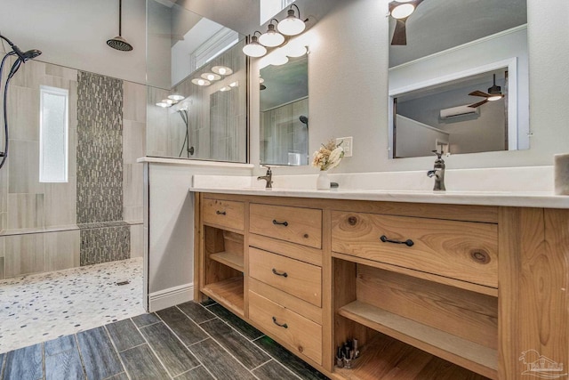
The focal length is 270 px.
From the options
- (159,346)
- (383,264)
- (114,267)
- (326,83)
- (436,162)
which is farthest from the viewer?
(114,267)

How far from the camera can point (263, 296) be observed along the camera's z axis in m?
1.49

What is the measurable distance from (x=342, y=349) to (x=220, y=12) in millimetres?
2885

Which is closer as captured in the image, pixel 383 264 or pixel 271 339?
pixel 383 264

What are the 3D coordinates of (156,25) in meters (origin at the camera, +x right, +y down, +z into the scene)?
(-1.17, -1.50, 2.47)

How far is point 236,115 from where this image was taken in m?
2.58

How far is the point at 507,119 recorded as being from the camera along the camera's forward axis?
3.71 ft

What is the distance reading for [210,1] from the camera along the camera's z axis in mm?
2574

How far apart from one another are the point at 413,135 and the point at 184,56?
231cm

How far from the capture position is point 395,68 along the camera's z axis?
1470 mm

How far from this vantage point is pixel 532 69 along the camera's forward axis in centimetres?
107

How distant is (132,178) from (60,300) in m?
1.75

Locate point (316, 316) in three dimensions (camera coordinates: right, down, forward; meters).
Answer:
(0.14, 0.56, 1.21)

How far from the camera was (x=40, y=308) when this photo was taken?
6.62 ft

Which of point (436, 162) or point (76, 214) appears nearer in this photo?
point (436, 162)

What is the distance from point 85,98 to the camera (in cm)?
324

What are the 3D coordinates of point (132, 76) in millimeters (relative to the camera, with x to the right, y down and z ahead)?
(-1982, -1479, 3533)

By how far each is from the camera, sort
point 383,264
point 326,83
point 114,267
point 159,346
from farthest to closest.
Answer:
point 114,267
point 326,83
point 159,346
point 383,264

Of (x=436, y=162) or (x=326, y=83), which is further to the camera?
(x=326, y=83)

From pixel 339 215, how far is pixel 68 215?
11.1ft

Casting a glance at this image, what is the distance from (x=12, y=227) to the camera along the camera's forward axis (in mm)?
2834

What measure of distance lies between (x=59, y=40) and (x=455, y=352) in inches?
168

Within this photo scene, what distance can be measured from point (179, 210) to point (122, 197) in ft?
6.21
